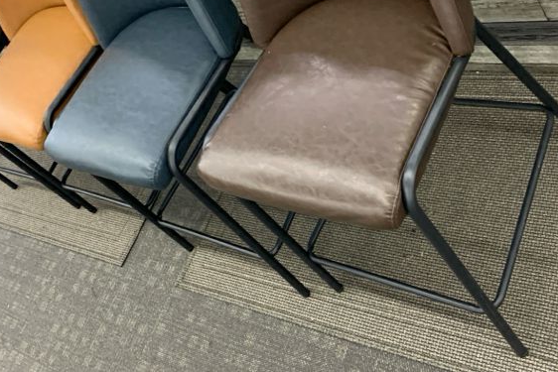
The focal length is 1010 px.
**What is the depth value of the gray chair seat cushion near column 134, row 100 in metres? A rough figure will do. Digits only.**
2.3

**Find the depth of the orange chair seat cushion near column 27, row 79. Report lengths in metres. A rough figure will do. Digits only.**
2.5

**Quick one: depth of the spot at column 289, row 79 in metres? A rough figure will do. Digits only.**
2.0

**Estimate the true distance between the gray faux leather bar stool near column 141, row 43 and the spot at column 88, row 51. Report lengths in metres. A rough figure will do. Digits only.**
0.2

